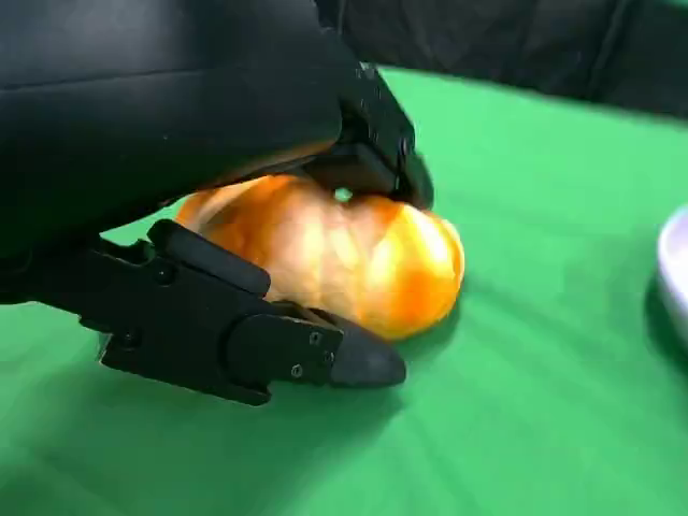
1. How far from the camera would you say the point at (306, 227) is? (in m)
0.140
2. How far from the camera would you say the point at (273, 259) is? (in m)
0.136
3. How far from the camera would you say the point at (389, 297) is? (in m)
0.145
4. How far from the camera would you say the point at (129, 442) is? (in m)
0.145
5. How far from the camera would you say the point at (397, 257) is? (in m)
0.146
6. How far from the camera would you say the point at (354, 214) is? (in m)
0.149
